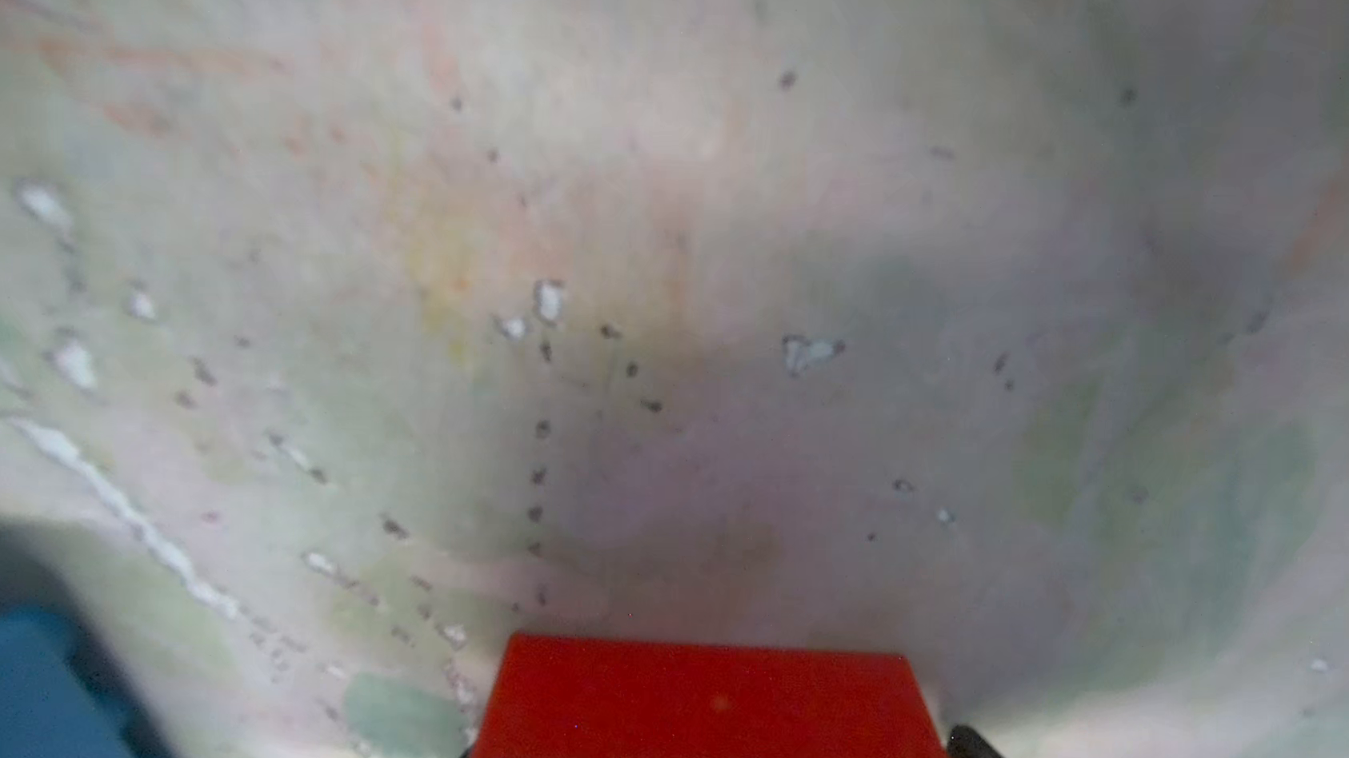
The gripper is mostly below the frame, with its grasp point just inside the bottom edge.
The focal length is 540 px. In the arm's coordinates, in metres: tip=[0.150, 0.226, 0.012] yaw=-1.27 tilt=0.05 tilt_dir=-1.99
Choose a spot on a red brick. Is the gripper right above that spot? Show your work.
Red brick: at (710, 697)
Going straight down, the gripper lands at: (715, 753)
Error right in the image ≈ 0.000 m
Error up in the image ≈ 0.022 m
Image right, in the arm's axes = (cos(yaw), sin(yaw)) = (cos(-1.27), sin(-1.27)) = (0.296, -0.955)
Image up, in the arm's axes = (-sin(yaw), cos(yaw)) = (0.955, 0.296)
Move = error right × image right + error up × image up = 0.000 × (0.296, -0.955) + 0.022 × (0.955, 0.296) = (0.021, 0.007) m
New position = tip + move = (0.150, 0.226) + (0.021, 0.007) = (0.171, 0.233) m
Distance to move = √(0.021² + 0.007²) = 0.022 m
Lined up (within 0.02 m)? 0.022 ≥ 0.02, so no
